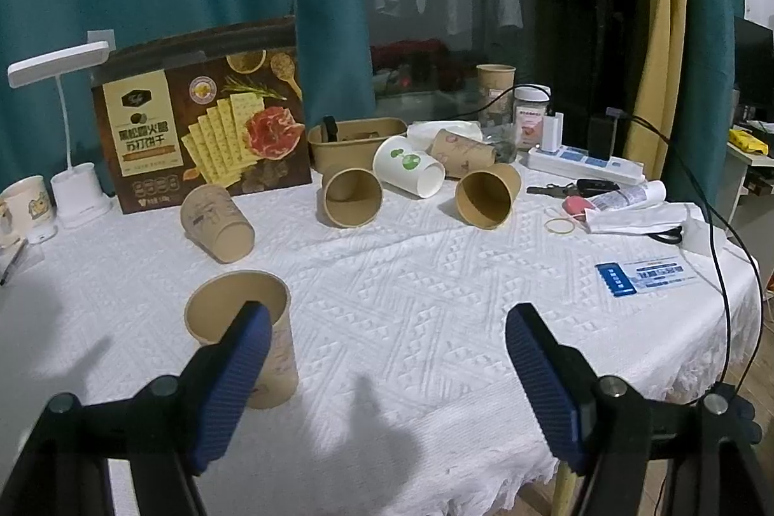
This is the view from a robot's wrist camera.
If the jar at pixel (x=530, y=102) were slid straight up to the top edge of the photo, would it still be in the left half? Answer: no
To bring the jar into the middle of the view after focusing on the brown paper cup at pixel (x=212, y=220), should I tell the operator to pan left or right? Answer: right
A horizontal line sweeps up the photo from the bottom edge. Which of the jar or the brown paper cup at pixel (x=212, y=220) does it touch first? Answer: the brown paper cup
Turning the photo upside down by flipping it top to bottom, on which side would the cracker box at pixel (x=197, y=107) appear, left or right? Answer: left
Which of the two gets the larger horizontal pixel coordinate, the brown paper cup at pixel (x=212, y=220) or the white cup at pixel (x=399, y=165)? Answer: the white cup
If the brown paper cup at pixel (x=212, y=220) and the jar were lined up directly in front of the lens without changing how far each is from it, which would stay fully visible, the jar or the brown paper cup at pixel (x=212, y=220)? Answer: the brown paper cup
